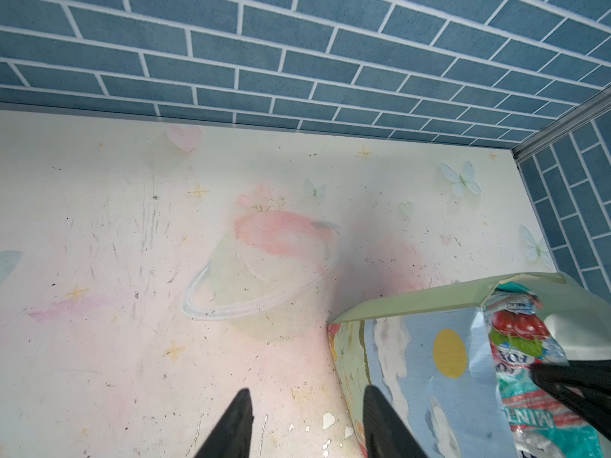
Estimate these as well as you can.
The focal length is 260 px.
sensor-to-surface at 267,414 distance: 330 mm
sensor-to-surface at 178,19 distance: 324 mm
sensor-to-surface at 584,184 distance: 603 mm
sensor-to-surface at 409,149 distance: 573 mm
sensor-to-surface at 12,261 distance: 309 mm
